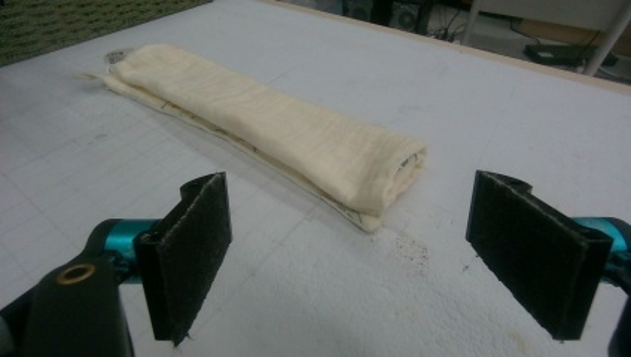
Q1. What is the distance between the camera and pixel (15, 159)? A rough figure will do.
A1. 24 cm.

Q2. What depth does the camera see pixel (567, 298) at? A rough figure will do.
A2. Approximately 7 cm.

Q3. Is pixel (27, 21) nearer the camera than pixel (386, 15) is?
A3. Yes

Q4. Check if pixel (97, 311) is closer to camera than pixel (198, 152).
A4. Yes

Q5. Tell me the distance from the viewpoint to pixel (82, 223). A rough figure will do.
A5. Approximately 20 cm.

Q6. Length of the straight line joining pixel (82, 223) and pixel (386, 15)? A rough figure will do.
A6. roughly 173 cm

